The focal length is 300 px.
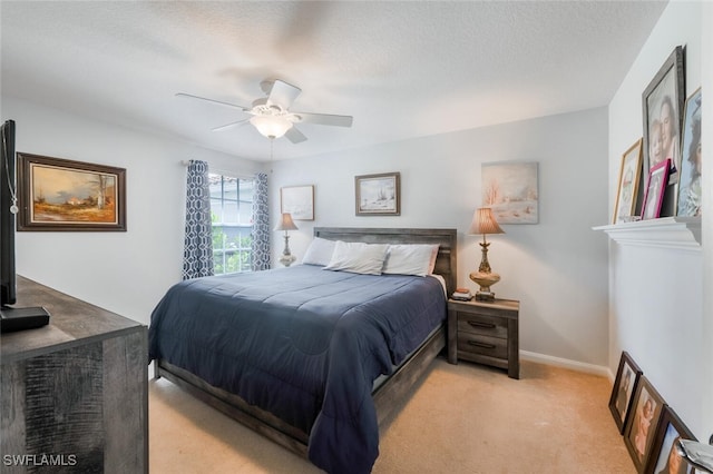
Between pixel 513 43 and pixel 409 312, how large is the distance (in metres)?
1.86

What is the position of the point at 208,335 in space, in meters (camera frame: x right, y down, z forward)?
(-1.01, 0.68, 2.03)

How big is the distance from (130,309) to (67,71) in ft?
7.63

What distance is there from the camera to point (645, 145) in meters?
1.73

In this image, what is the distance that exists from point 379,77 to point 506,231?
6.52 ft

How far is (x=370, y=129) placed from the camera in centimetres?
328

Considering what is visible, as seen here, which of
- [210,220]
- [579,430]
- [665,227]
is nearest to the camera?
[665,227]

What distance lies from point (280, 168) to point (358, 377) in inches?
156

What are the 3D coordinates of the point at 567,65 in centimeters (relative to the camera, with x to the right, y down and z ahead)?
(143, -117, 200)

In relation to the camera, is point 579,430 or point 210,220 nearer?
point 579,430

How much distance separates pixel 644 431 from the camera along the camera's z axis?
5.16ft

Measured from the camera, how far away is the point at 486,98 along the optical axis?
2.52 meters

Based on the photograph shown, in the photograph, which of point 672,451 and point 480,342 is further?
point 480,342

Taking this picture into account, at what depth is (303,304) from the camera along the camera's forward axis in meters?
1.86

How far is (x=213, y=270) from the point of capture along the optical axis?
12.9 ft

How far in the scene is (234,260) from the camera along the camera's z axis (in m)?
4.54

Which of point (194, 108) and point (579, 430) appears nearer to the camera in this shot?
point (579, 430)

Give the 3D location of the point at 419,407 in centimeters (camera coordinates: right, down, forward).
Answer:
(46, 124, 215)

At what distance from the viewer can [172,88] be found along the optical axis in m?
2.32

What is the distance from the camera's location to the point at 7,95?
244 centimetres

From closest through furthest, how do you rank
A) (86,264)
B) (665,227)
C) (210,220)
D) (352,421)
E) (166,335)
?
(665,227) < (352,421) < (166,335) < (86,264) < (210,220)

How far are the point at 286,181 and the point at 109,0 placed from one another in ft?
10.7

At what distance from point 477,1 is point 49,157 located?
143 inches
